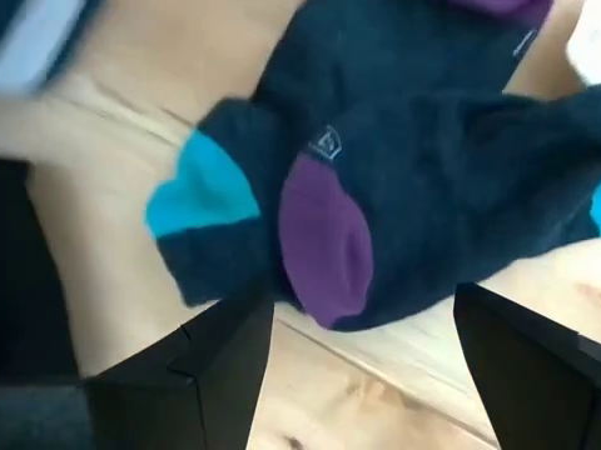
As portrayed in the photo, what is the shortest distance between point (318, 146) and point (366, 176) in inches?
0.72

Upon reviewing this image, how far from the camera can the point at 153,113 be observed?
0.155 m

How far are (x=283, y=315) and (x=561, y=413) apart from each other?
0.108m

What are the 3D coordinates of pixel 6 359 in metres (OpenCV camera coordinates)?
(-0.104, 0.048, 0.150)

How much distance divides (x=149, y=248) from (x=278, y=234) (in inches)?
2.17

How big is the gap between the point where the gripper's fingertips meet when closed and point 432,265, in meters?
0.040

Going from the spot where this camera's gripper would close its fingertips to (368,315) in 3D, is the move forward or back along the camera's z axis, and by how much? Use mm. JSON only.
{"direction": "forward", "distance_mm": 29}

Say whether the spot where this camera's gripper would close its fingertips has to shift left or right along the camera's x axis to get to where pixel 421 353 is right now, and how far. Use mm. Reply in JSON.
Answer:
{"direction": "right", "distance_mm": 30}

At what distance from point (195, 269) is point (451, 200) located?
91mm

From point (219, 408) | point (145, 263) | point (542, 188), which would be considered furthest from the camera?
point (145, 263)

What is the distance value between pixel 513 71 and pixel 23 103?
0.593 ft

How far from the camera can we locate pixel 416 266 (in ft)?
0.448

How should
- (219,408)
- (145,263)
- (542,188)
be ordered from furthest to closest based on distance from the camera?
1. (145,263)
2. (542,188)
3. (219,408)

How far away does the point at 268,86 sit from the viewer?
144 mm

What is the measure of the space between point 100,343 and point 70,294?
22mm

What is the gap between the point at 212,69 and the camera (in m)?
0.154

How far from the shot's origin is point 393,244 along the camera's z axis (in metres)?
0.134

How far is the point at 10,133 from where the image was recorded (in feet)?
0.511

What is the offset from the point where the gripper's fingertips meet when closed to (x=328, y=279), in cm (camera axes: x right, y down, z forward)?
(-0.9, -0.2, 2.4)

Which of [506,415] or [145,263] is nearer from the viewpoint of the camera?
[506,415]

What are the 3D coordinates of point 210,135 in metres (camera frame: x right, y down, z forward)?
(-0.031, -0.031, 0.143)

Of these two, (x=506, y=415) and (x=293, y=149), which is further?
(x=293, y=149)

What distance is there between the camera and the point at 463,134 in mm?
139

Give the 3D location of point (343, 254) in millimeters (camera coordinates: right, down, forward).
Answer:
(14, 10, 131)

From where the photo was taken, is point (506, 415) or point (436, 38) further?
point (436, 38)

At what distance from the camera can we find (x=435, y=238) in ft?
0.452

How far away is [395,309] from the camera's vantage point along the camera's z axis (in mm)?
137
